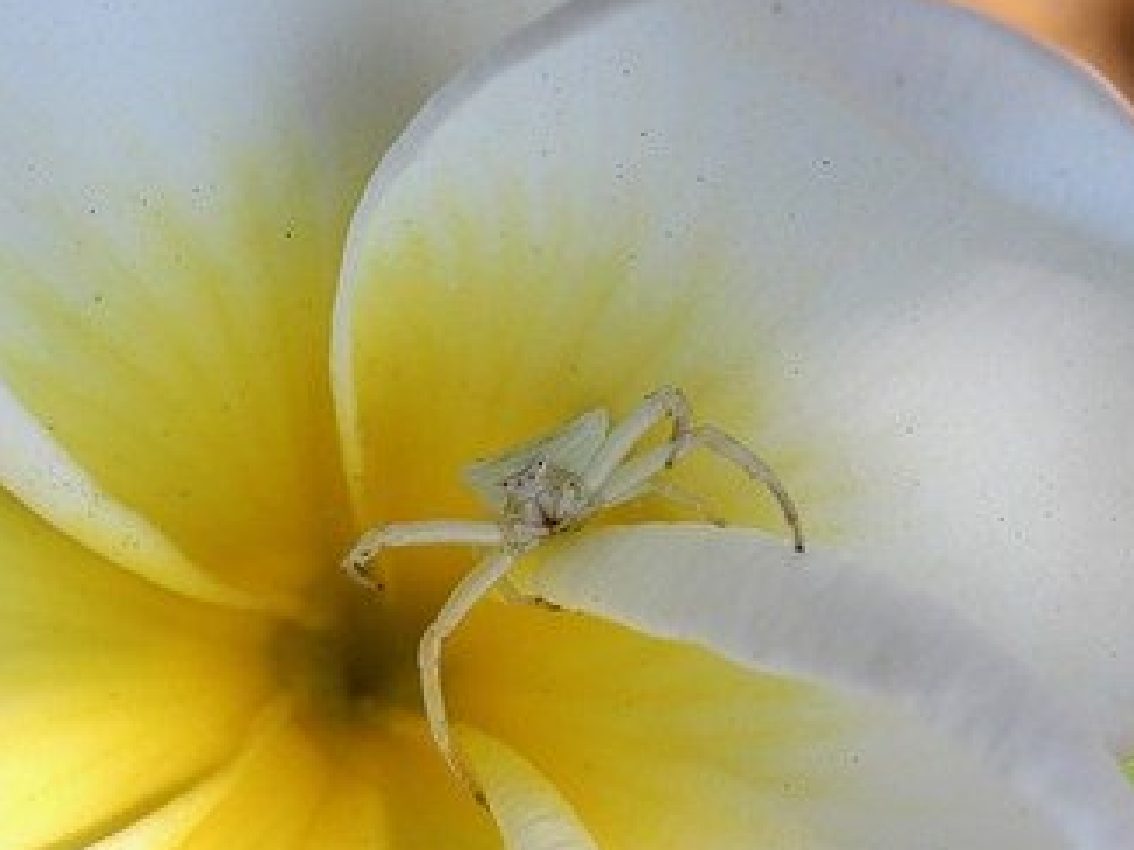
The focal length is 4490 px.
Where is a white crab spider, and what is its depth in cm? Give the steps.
Position in the image: (554, 508)
Edge pixels: (365, 585), (694, 421)
Size in the image = √((694 - 365)² + (585 - 421)²) = 368 px
Physical size ≈ 1.3 cm
Distance from the camera = focal length × physical size / size in the image = 4490 × 1.3 / 368 = 15.9 cm
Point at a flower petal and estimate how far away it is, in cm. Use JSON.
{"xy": [852, 309], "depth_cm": 15.9}
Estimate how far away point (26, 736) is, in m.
0.162
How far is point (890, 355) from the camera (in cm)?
16.0
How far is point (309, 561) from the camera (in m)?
0.171
